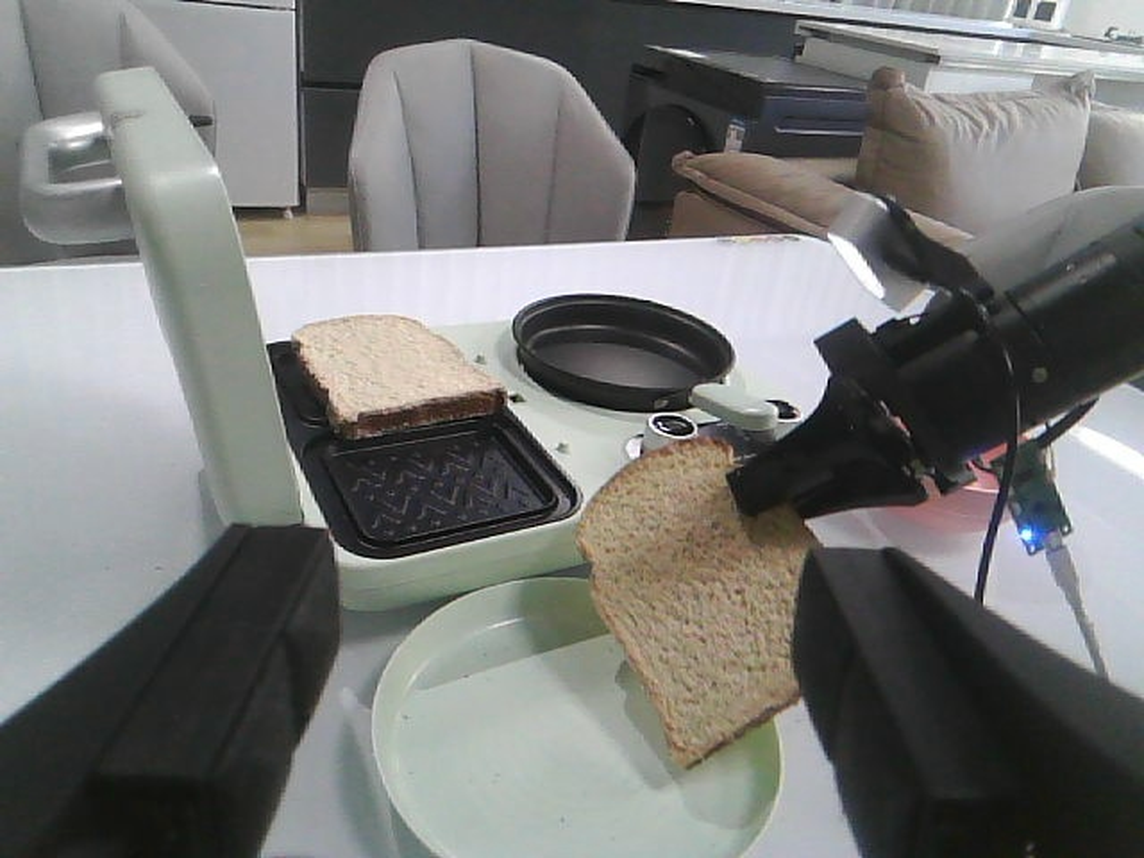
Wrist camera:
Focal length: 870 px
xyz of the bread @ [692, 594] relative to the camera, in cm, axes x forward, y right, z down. (39.1, 5.3, 9.1)
